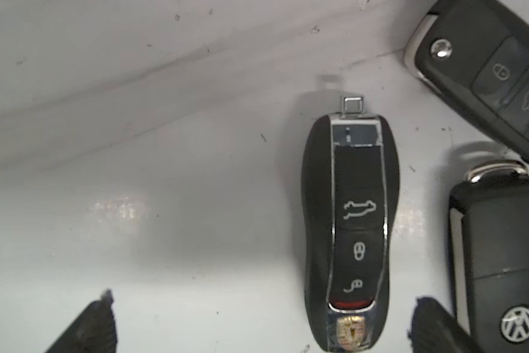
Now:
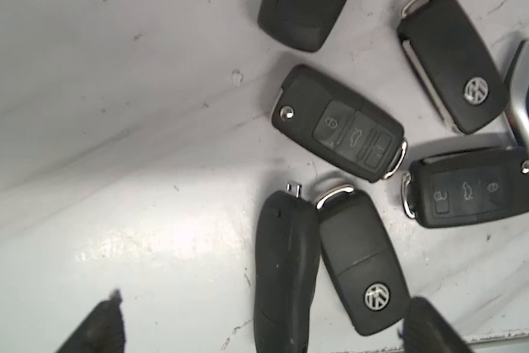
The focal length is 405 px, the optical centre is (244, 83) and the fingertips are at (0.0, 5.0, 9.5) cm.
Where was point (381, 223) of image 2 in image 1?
out of view
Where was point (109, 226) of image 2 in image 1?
[169, 177]
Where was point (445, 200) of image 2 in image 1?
out of view
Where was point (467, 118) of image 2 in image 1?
out of view
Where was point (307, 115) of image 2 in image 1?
[469, 56]
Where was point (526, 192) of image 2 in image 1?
out of view
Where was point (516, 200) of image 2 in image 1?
out of view
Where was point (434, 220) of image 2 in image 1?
out of view
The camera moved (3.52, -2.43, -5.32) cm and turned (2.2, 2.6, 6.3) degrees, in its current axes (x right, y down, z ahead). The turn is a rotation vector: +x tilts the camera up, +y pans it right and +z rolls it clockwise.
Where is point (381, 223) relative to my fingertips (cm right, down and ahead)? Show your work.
Same point in image 1: out of view, so can't triangulate
Depth by eye ≈ 19.7 cm
Right of the camera ≈ 6.6 cm
Down from the camera ≈ 6.4 cm
Offset = (right, down, depth) - fingertips = (6.6, 6.4, 19.7) - (0.0, 5.0, 9.5) = (6.6, 1.4, 10.2) cm
Between the fingers? no
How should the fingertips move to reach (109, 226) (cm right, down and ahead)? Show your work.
Same point in image 1: (169, 177)
Lens distortion: small
With the camera's turn undone = (169, 177) rotated by (-2.2, -2.6, -6.3) degrees = (161, 203)
Shift in x = 161 - 109 = 52 px
Pixels from centre = 161 - 244 = -83 px
Depth = (focal length · move right - pixels from centre · move ahead) / shift = (405 · 3.52 - (-83) · (-5.32)) / 52 = (1425.6 - 441.56) / 52 = 984.04 / 52 = 18.9 cm
Right of the camera ≈ -6.4 cm
Down from the camera ≈ 6.3 cm
Offset = (right, down, depth) - fingertips = (-6.4, 6.3, 18.9) - (0.0, 5.0, 9.5) = (-6.4, 1.3, 9.4) cm
Between the fingers? no
